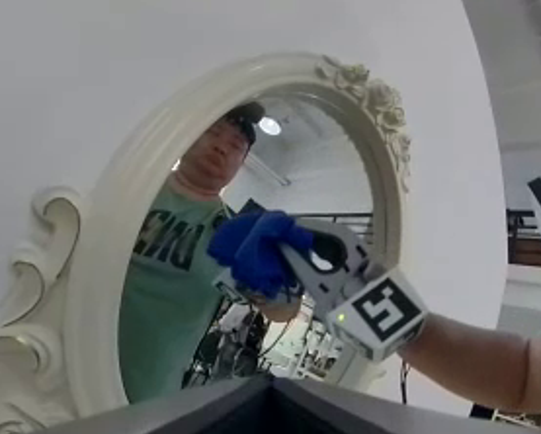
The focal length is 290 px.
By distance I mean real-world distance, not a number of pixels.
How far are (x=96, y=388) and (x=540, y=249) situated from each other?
5.09 meters

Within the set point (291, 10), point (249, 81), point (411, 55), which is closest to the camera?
point (249, 81)

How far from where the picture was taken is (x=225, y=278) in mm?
369

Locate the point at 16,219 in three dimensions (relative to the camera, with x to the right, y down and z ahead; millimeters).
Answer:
(-223, 0, 211)

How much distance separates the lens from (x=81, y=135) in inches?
9.63

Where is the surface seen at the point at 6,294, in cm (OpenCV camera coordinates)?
(-23.2, 6.5, 20.1)

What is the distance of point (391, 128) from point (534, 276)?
424.1cm

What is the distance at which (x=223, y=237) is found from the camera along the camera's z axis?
14.13 inches

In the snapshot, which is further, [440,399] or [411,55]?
[440,399]

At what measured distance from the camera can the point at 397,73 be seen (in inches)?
23.97

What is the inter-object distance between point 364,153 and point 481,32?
498.9cm

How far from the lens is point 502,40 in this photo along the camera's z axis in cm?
337.9

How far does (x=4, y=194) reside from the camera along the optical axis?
0.674 ft

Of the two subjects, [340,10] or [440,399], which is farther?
[440,399]

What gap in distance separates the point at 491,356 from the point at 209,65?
0.54 m

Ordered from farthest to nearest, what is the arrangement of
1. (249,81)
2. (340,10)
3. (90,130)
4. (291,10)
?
(340,10), (291,10), (249,81), (90,130)

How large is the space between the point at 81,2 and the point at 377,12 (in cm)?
60.0

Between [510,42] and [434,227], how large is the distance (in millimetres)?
4866

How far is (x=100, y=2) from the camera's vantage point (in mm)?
249

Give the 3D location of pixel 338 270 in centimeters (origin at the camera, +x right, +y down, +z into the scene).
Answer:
(8.1, 6.3, 34.0)

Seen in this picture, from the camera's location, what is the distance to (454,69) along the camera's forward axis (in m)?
0.91

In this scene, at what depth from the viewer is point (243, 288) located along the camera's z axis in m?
0.36

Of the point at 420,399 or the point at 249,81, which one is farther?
the point at 420,399
